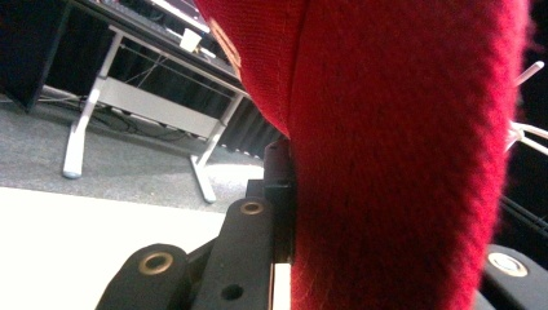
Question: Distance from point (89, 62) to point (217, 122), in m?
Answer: 0.784

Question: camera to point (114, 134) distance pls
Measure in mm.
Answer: 1648

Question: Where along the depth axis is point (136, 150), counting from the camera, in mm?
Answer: 1655

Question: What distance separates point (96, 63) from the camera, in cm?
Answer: 158.6

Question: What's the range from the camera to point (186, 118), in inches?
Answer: 66.2

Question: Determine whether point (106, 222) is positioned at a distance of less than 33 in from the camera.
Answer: yes

